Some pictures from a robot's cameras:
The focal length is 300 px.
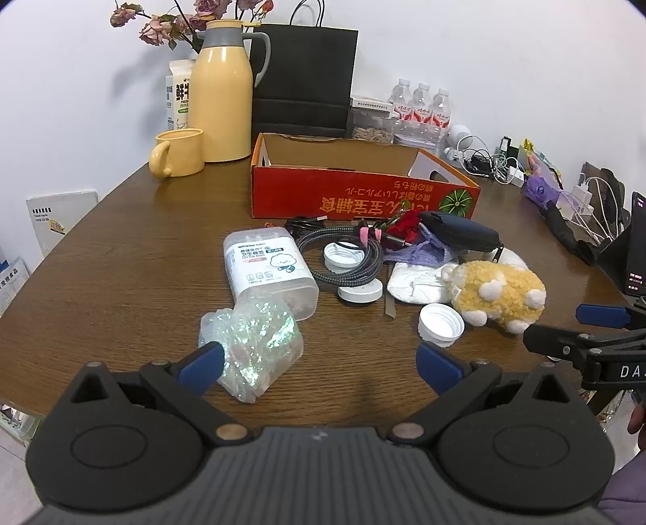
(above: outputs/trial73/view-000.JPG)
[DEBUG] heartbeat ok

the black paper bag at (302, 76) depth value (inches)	24.1
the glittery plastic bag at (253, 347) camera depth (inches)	6.1
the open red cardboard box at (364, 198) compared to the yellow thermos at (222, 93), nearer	open red cardboard box
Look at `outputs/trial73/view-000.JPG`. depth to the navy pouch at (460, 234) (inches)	10.9
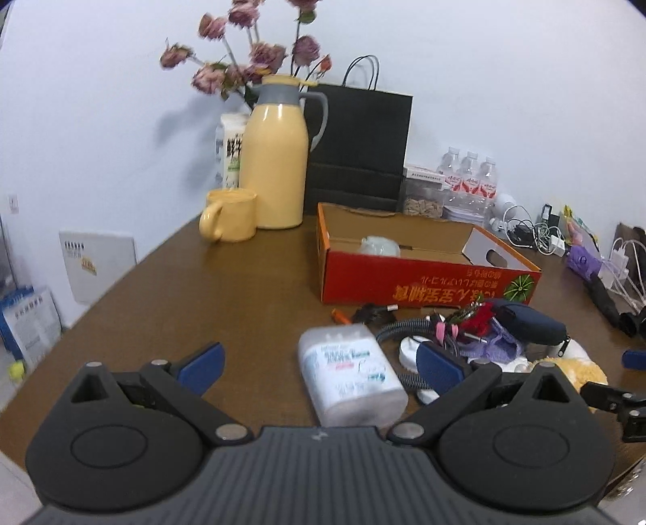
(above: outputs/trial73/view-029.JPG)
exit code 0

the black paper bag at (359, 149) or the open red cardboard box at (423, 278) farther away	black paper bag
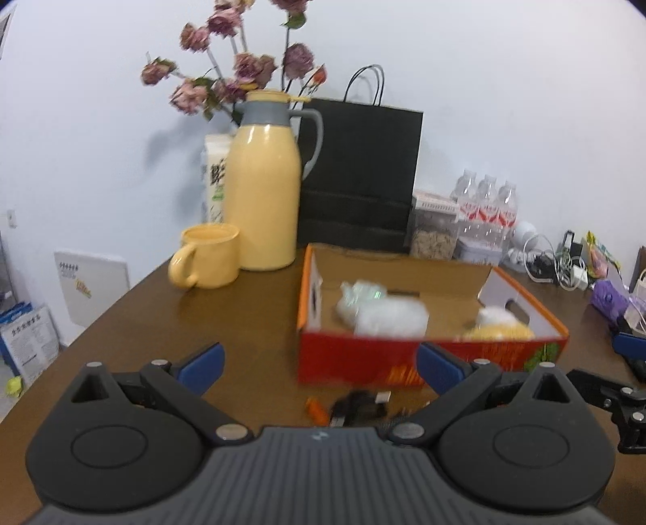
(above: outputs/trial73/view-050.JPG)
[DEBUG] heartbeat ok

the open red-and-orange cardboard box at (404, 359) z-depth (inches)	10.4
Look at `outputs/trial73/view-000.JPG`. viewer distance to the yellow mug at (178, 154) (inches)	18.5
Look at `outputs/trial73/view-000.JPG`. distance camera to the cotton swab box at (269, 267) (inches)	9.2
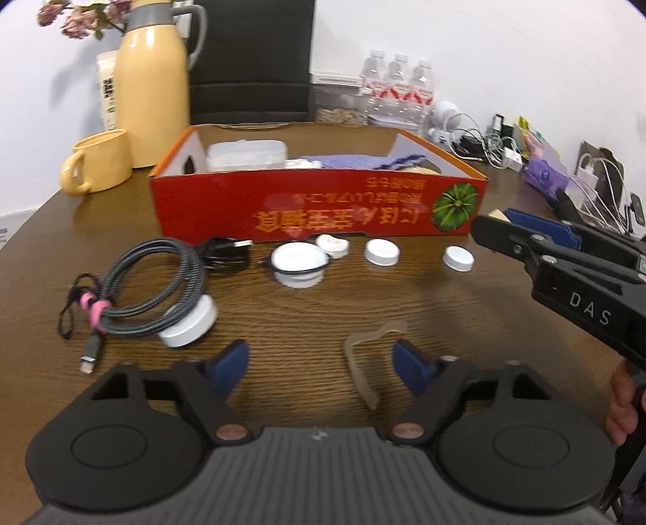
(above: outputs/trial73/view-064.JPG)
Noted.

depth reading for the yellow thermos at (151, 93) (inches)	14.2
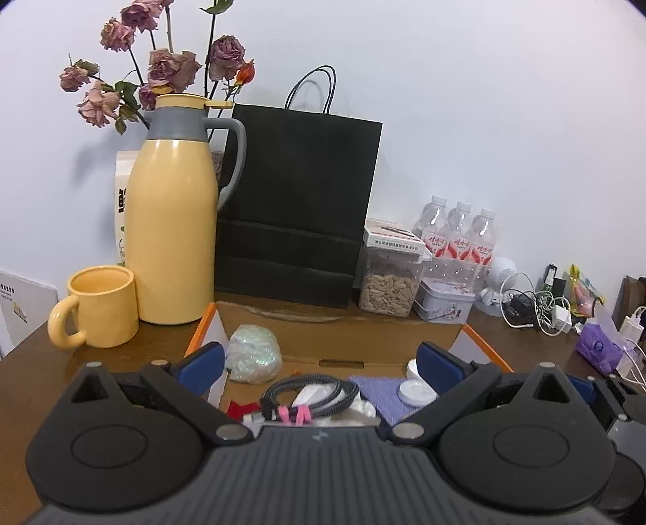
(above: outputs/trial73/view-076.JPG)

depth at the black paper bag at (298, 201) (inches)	19.1
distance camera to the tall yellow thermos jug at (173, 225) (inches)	13.6
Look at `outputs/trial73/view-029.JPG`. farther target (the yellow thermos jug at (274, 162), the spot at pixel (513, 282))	yellow thermos jug at (274, 162)
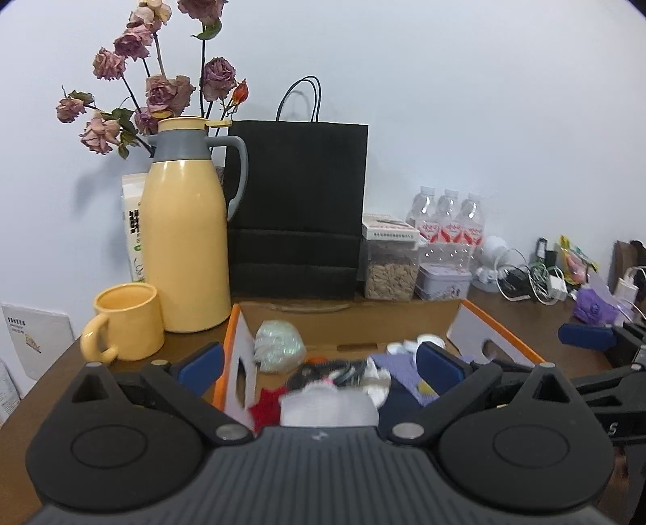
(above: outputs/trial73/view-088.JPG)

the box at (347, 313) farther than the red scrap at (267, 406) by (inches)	4.9
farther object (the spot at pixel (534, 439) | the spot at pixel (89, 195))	spot at pixel (89, 195)
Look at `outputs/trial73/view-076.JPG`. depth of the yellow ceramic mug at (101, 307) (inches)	11.1
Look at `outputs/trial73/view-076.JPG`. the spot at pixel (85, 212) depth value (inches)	22.4
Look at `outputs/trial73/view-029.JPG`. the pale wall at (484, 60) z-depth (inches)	24.7
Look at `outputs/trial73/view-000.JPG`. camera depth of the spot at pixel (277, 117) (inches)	26.1
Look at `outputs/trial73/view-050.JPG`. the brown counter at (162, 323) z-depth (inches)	13.8
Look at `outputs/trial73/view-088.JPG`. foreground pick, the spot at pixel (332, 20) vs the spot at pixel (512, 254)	spot at pixel (332, 20)
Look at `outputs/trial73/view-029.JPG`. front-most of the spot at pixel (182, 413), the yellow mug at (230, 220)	spot at pixel (182, 413)
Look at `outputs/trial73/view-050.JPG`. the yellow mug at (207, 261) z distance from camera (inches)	16.9
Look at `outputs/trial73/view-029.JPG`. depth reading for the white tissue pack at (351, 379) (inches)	8.0
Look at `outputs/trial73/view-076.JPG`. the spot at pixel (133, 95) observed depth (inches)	15.5
